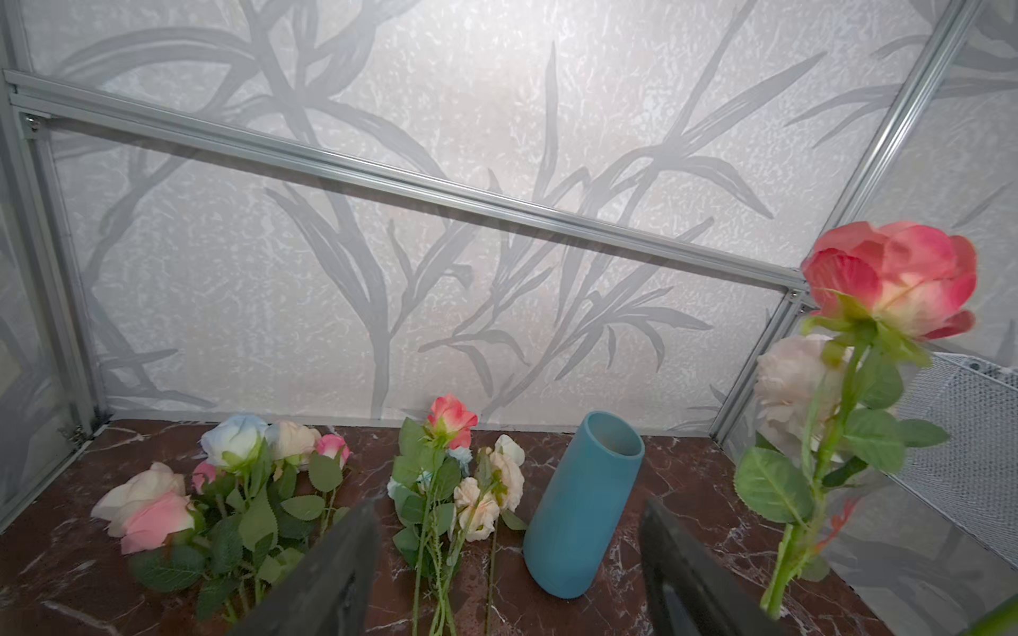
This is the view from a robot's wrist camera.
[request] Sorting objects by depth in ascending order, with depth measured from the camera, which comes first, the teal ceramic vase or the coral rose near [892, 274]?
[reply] The coral rose
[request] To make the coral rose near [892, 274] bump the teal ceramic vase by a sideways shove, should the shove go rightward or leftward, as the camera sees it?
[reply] Leftward
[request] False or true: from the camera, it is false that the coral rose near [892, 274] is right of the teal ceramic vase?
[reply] False
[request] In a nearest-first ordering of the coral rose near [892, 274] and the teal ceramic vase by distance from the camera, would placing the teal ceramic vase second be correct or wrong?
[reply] Correct
